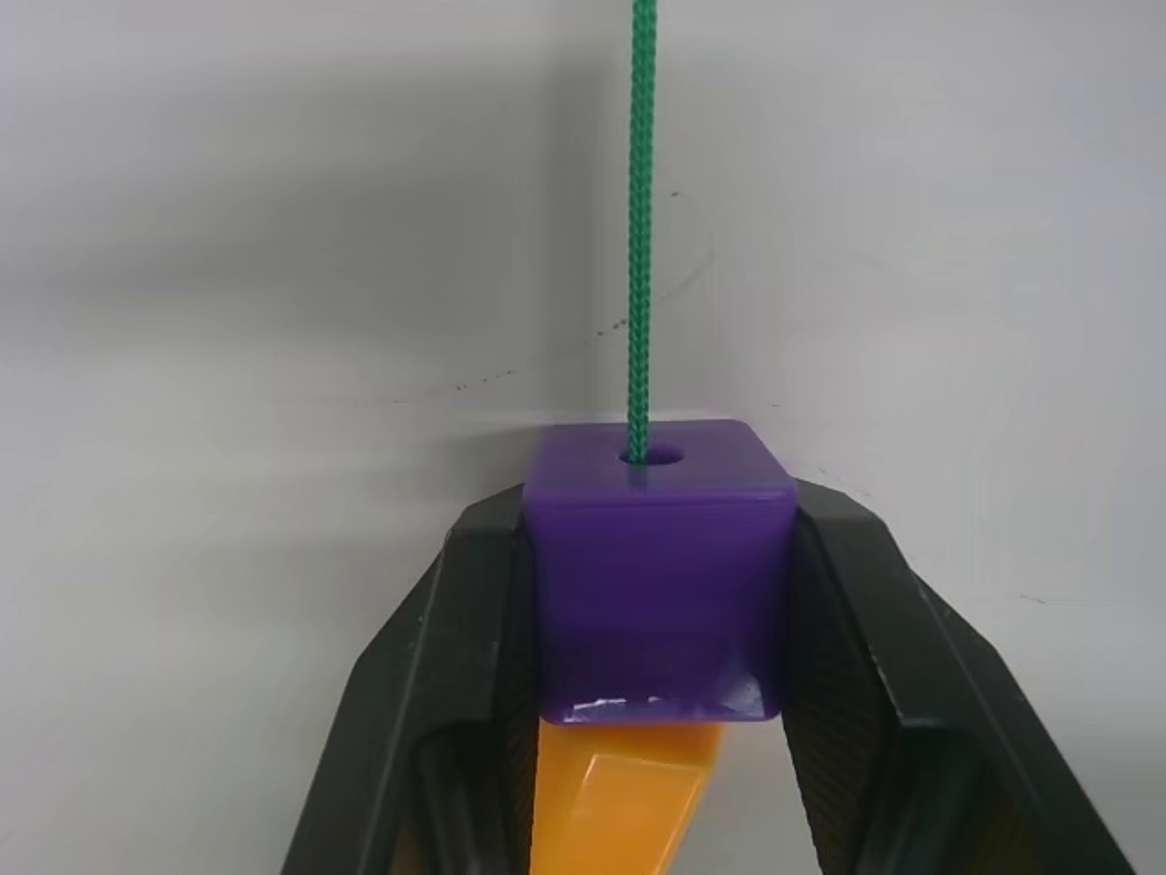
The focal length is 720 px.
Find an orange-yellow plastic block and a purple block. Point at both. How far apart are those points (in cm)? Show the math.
Orange-yellow plastic block: at (616, 788), depth ~ 9.2 cm
Purple block: at (658, 556), depth ~ 7.6 cm
Difference in the image plane ~ 3.3 cm
Depth difference = 9.2 - 7.6 = 1.6 cm
Distance = sqrt(difference in the image plane**2 + depth difference**2) = sqrt(3.3**2 + 1.6**2) = 3.7 cm
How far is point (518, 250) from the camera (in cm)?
9.2
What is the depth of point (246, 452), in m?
0.103
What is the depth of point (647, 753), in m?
0.092
